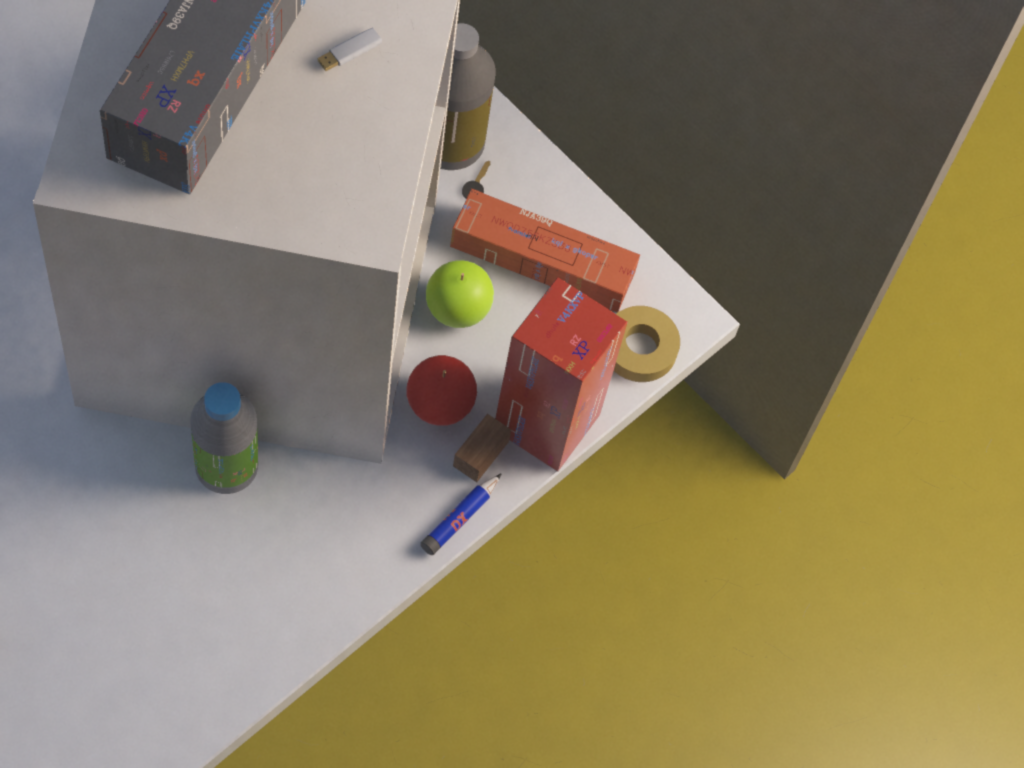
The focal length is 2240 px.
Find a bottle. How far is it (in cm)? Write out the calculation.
Pixel: (224, 439)
Edge pixels: (192, 439), (257, 436)
Apparent size = √((257 - 192)² + (439 - 436)²) = 65 px
Real size ≈ 5.5 cm
Distance = focal length × real size / apparent size = 2240 × 5.5 / 65 = 189.5 cm
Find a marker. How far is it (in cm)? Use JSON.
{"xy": [458, 516], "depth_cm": 199.0}
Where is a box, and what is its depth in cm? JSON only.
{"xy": [558, 372], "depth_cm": 187.6}
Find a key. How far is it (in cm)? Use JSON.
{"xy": [477, 181], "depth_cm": 215.6}
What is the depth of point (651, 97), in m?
2.566
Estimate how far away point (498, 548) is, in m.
2.837
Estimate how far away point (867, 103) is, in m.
2.239
